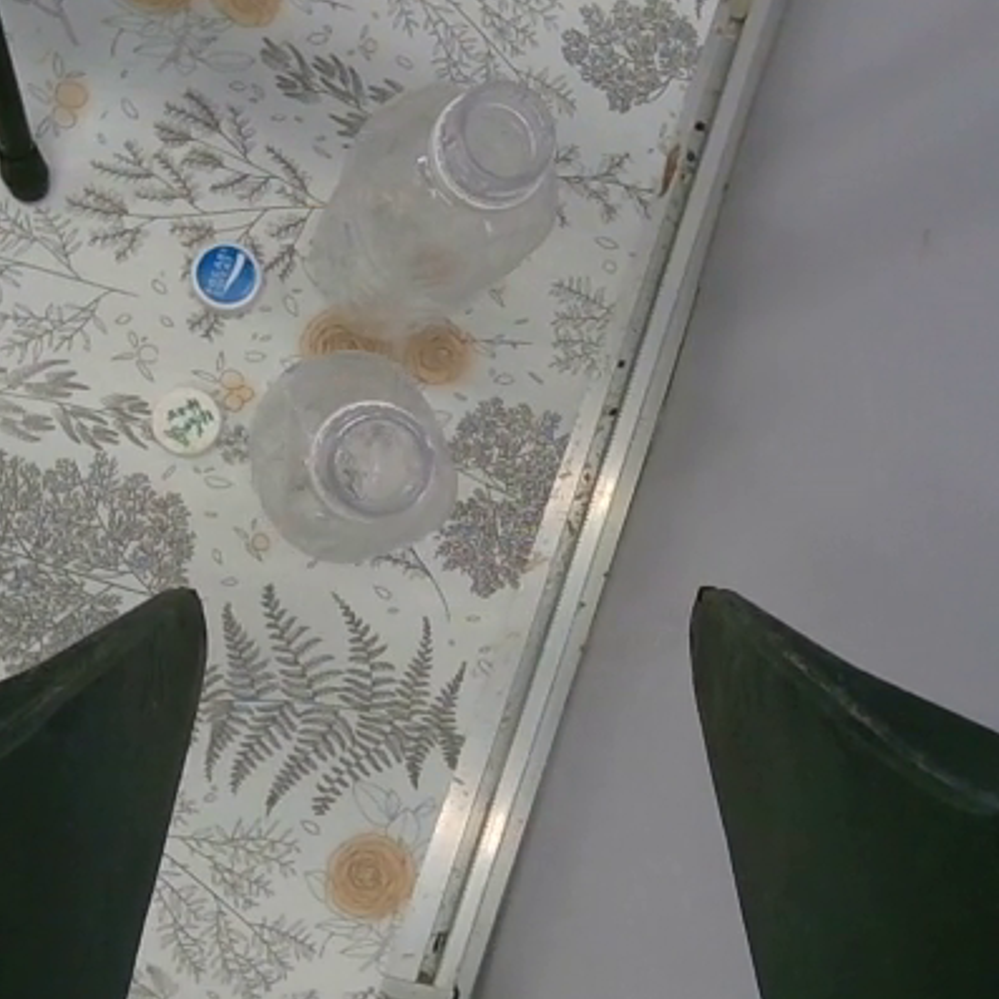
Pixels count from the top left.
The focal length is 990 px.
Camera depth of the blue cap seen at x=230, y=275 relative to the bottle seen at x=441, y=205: farther.
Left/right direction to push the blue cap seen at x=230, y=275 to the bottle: right.
